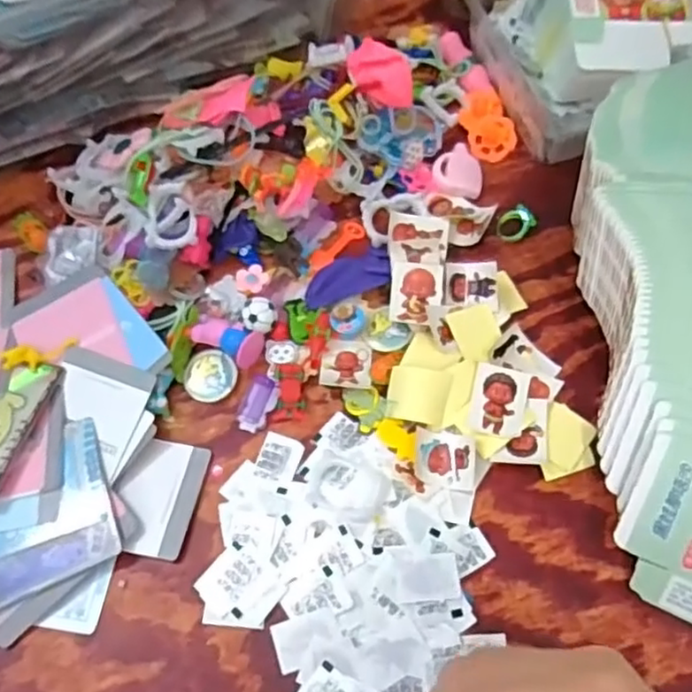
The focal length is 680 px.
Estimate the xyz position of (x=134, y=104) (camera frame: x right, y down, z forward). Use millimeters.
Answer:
(-152, -174, 489)

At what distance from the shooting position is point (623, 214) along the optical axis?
1.218 ft

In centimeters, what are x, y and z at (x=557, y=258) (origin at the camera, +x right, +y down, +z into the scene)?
(13.5, -5.6, 43.6)

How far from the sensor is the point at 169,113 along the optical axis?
17.44 inches

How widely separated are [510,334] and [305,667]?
8.51 inches

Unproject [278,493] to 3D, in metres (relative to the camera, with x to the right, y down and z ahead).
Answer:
(-0.038, 0.082, 0.377)

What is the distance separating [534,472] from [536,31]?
306mm

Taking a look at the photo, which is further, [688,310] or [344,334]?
[344,334]

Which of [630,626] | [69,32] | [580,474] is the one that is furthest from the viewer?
[69,32]

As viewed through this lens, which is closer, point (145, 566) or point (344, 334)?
point (145, 566)

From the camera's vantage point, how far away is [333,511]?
1.217 feet

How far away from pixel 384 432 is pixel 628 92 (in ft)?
0.780

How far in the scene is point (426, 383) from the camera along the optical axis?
38.6cm

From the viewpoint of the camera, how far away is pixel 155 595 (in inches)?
14.12

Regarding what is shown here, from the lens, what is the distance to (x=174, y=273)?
42.6 cm

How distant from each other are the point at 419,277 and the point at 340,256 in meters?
0.059

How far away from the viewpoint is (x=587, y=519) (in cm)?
36.7

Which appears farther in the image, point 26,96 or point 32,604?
point 26,96

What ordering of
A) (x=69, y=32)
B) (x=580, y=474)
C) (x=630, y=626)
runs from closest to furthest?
(x=630, y=626), (x=580, y=474), (x=69, y=32)

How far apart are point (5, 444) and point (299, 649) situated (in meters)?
0.196

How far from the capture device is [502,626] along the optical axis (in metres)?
0.343

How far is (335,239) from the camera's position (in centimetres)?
45.0

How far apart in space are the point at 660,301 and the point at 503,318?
0.087m
